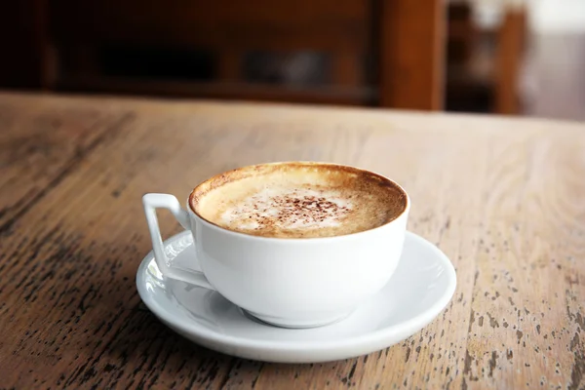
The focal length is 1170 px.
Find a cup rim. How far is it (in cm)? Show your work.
Pixel: (298, 239)
Opposite edges: (187, 206), (409, 202)
Span in the image = sqrt((409 - 187)^2 + (206 - 202)^2) = 222 px
True span: about 10.7 cm
Distance from the camera = focal length * true span / span in the image = 1170 * 10.7 / 222 = 56.4 cm
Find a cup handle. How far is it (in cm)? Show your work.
Pixel: (158, 240)
Opposite edges: (153, 194), (186, 282)
Span in the image = sqrt((186 - 153)^2 + (282 - 194)^2) = 94 px
True span: about 4.6 cm
Distance from the camera = focal length * true span / span in the image = 1170 * 4.6 / 94 = 57.3 cm
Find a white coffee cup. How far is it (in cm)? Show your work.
Pixel: (285, 266)
Opposite edges: (154, 253), (390, 276)
Span in the image = sqrt((390 - 154)^2 + (276 - 253)^2) = 237 px
True span: about 11.0 cm
Distance from the camera = focal length * true span / span in the image = 1170 * 11.0 / 237 = 54.3 cm
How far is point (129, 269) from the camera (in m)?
0.657
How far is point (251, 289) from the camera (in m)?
0.546
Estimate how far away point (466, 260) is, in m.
0.671
